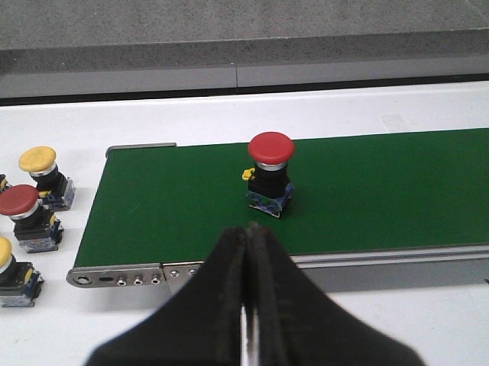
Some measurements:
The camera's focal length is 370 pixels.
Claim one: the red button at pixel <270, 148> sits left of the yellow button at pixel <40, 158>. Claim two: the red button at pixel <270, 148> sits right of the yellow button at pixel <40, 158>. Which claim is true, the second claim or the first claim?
the second claim

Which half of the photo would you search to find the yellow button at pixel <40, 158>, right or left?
left

